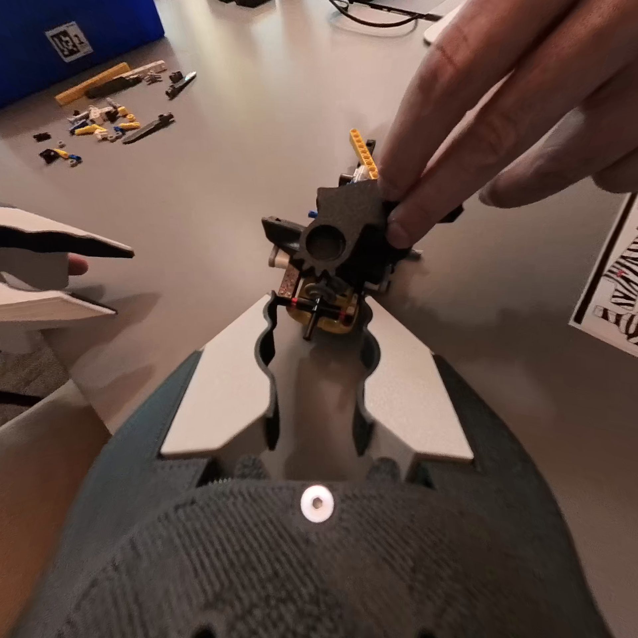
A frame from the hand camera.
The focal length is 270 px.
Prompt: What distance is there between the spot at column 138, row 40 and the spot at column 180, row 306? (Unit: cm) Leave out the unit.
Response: 48.2

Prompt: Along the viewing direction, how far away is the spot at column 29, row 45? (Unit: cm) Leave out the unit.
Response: 33.2

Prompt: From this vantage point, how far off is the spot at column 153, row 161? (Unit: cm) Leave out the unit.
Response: 27.7

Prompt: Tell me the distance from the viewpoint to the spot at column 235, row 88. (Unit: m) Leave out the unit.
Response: 0.331

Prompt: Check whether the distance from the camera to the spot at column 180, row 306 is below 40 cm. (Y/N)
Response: Y

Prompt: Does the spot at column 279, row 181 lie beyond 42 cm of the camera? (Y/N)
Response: N

